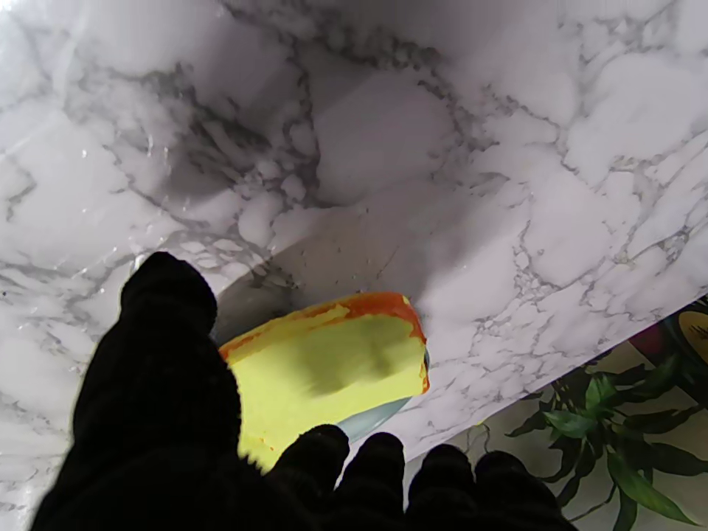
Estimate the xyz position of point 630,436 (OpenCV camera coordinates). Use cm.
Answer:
(45.5, 28.1, 65.0)

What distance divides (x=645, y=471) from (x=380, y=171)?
0.729 m

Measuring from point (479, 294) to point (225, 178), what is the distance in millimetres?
180

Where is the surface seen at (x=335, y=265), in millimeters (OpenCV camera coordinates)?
(-8, 0, 180)

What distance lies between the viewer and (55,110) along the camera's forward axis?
3.84 inches

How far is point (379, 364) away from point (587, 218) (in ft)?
0.495

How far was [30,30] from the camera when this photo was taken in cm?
8.6

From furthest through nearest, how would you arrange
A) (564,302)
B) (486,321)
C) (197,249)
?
(564,302)
(486,321)
(197,249)

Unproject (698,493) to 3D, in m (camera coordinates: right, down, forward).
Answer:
(0.498, 0.329, 0.563)

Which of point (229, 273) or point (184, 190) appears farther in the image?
point (229, 273)

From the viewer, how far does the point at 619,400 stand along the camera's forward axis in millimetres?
691

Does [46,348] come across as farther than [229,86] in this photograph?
Yes

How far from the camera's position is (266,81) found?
11.2 cm

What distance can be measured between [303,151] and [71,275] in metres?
0.087

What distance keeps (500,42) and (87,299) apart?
0.164 metres

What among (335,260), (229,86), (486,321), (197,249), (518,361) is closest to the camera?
(229,86)

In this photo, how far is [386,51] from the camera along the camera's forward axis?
0.120m

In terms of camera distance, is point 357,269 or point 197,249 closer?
point 197,249

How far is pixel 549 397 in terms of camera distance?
746mm

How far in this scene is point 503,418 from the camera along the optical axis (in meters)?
0.764

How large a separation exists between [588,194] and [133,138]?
215mm

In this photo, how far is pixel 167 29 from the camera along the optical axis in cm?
9.5

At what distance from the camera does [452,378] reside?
0.350m
